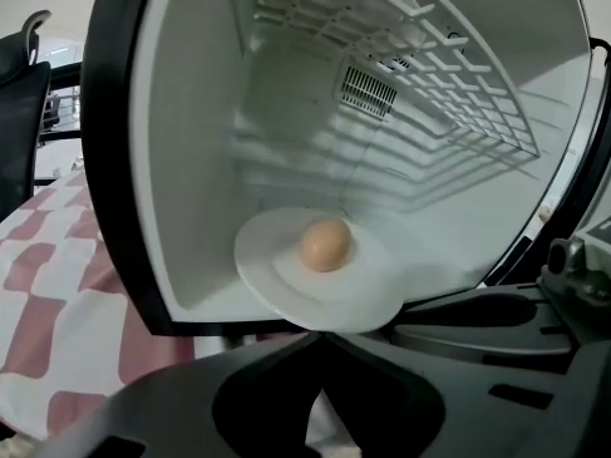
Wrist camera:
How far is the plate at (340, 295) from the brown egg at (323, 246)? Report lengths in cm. 4.0 centimeters.
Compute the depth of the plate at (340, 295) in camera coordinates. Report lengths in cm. 14.3 centimeters.
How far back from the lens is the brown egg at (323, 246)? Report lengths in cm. 14.2 centimeters.
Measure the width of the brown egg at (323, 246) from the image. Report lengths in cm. 4.0 centimeters.
